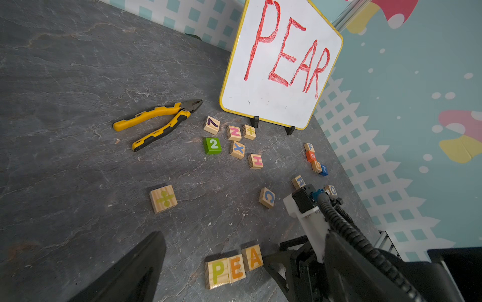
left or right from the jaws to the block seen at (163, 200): Left
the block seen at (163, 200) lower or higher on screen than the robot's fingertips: Higher
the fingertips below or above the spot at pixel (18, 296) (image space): Above
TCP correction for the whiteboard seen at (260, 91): Right by 4 cm / up by 1 cm
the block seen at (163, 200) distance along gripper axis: 12 cm
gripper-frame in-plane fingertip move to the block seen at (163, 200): Left by 11 cm / down by 9 cm
